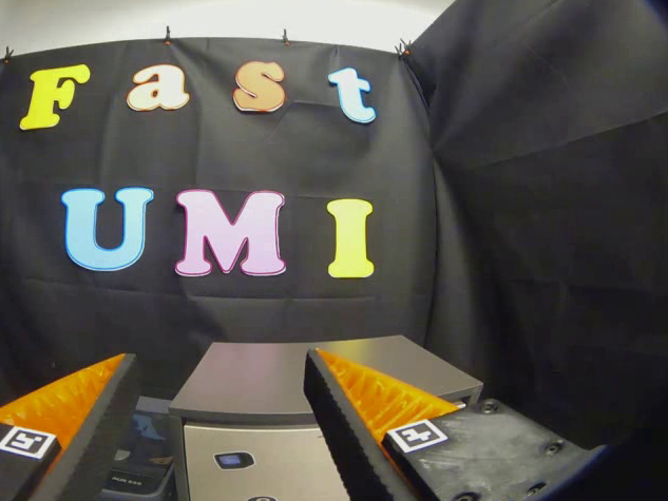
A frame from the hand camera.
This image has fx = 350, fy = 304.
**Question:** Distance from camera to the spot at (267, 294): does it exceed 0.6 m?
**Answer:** Yes

